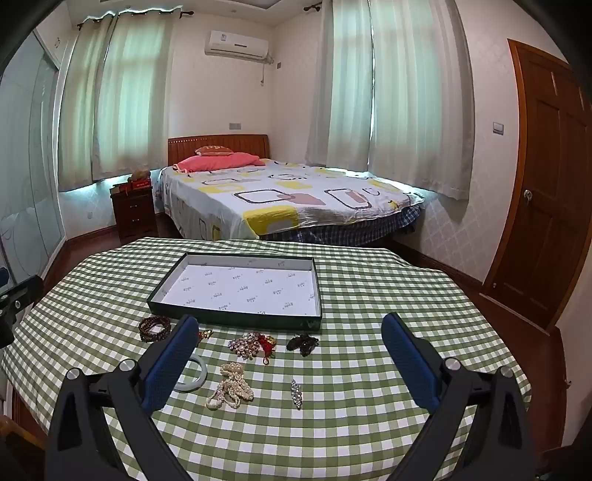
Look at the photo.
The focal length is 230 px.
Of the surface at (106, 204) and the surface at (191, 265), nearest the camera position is the surface at (191, 265).
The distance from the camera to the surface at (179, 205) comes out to 5 feet.
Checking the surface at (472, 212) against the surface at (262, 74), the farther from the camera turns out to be the surface at (262, 74).
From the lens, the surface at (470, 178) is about 4 feet away.
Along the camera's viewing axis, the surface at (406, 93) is 4 feet out.
